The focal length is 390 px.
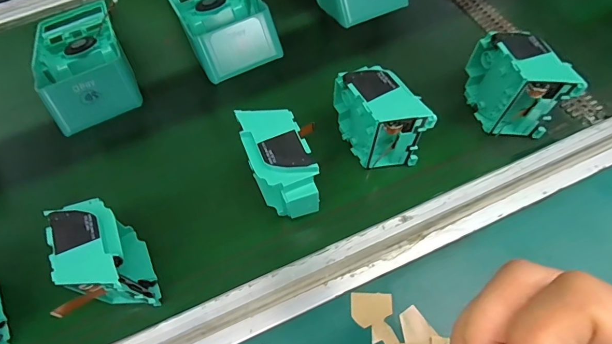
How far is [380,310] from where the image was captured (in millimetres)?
287

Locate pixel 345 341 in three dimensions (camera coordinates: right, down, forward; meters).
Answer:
(0.028, 0.122, 0.279)

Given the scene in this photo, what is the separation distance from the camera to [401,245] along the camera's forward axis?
0.31 metres

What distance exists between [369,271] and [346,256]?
0.068ft

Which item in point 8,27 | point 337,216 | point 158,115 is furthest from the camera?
point 8,27

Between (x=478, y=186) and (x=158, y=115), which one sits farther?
(x=158, y=115)

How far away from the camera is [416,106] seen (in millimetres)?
289

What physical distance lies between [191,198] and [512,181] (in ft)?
0.91

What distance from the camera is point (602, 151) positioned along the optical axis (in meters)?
0.35

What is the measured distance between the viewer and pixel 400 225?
319 millimetres

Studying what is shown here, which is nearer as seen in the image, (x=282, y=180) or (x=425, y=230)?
(x=282, y=180)

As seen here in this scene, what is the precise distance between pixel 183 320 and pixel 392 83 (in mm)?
240

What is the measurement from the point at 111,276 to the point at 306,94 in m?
0.24

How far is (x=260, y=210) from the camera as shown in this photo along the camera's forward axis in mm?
339

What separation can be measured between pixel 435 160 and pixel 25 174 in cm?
38.4

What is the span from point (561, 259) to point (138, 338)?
0.33 meters

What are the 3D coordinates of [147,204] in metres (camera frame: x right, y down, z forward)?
(-0.137, 0.028, 0.329)

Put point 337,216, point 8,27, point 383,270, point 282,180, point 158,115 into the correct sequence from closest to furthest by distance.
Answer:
point 282,180, point 383,270, point 337,216, point 158,115, point 8,27

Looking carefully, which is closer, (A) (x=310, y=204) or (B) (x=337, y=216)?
(A) (x=310, y=204)

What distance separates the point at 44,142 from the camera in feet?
1.23

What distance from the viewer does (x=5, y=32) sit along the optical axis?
1.431 ft

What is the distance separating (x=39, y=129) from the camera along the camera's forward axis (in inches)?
15.06

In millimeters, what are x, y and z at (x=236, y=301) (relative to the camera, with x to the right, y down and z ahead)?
(-53, 99, 292)
